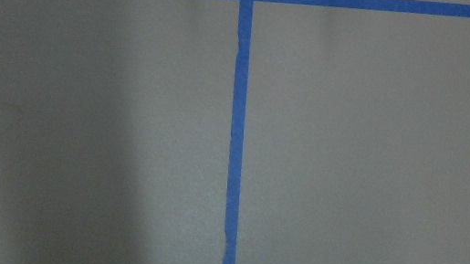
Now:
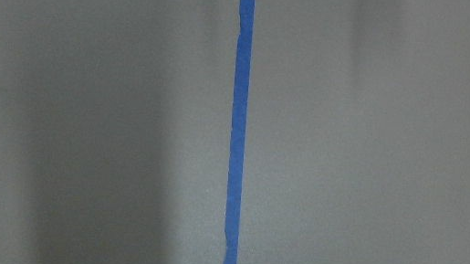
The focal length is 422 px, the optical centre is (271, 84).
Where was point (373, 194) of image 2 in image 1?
[357, 193]
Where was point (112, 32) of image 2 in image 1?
[119, 51]
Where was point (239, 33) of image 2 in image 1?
[237, 51]
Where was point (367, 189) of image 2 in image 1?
[352, 189]
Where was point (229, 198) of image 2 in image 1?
[228, 201]
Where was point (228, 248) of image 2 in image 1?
[228, 245]
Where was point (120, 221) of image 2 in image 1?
[128, 224]
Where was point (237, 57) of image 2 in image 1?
[236, 73]
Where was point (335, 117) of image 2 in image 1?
[324, 126]
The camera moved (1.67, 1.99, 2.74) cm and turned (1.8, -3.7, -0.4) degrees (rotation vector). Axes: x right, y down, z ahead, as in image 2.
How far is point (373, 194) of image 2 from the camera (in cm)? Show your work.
Match in image 1: (357, 193)
Lens distortion: small
Corrected for the turn = (357, 193) rotated by (-1.8, 3.7, 0.4) degrees = (386, 210)
Parallax in y = 210 - 194 = 16 px
Pixels from centre = 210 - 84 = 126 px
Depth = (focal length * move down - pixels from centre * move ahead) / parallax = (422 * 1.99 - 126 * 2.74) / 16 = (839.78 - 345.24) / 16 = 494.54 / 16 = 30.9 cm
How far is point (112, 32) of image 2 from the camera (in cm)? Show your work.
Match in image 1: (119, 51)
Lens distortion: small
Corrected for the turn = (119, 51) rotated by (-1.8, 3.7, 0.4) degrees = (150, 64)
Parallax in x = 150 - 112 = 38 px
Pixels from centre = 150 - 271 = -121 px
Depth = (focal length * move right - pixels from centre * move ahead) / parallax = (422 * 1.67 - (-121) * 2.74) / 38 = (704.74 - (-331.54)) / 38 = 1036.28 / 38 = 27.3 cm
